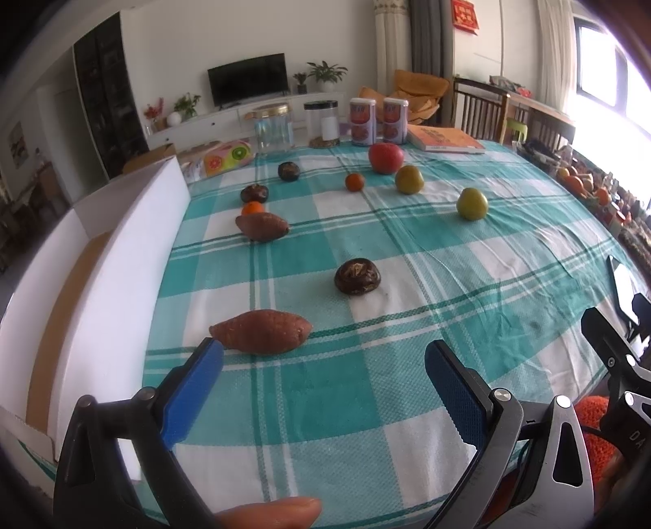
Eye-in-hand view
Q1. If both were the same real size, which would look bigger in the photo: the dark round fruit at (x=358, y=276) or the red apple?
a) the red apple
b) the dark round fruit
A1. b

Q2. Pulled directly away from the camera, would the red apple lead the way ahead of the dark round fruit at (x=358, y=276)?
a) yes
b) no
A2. a

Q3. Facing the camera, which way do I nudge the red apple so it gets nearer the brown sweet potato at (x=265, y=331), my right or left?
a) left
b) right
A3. b

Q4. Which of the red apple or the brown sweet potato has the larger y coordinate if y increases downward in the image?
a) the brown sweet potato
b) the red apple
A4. a

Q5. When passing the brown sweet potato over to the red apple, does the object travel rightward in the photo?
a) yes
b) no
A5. a

